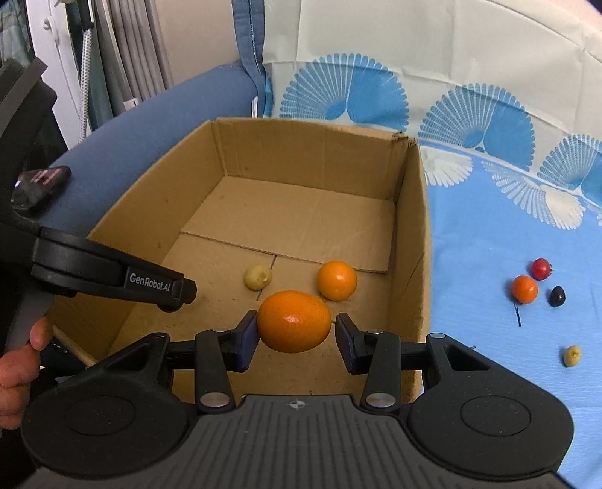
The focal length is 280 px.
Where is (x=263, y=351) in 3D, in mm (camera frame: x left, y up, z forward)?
(32, -91, 247)

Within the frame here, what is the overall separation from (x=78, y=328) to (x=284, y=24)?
2.090 feet

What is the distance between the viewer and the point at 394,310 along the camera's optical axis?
0.801 ft

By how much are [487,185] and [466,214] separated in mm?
116

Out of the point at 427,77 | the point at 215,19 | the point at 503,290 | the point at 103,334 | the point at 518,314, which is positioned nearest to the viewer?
the point at 103,334

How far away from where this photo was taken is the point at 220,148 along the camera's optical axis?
1.288 ft

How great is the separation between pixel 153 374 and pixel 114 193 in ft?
1.001

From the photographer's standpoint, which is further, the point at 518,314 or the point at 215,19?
the point at 215,19

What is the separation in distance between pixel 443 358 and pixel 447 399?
0.075 ft

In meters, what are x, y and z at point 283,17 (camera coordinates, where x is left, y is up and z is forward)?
(0.033, 0.500, 0.445)

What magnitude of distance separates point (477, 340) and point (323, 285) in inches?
7.44

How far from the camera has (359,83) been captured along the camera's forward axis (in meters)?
0.489

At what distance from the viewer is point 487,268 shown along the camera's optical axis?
1.055 ft

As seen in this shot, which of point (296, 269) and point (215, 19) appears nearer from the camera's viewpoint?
point (296, 269)

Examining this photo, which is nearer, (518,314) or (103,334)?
(103,334)

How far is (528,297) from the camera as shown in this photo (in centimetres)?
26.2

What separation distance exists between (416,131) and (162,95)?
505 millimetres

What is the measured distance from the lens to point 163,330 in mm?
260

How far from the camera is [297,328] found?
0.413 feet

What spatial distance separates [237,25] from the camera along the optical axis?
47.1 centimetres

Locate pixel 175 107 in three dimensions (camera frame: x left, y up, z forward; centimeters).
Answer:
(20.5, 24.3, 39.4)

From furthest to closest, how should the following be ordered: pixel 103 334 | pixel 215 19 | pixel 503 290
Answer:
pixel 215 19 > pixel 503 290 > pixel 103 334

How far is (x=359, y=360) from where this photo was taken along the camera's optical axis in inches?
3.65
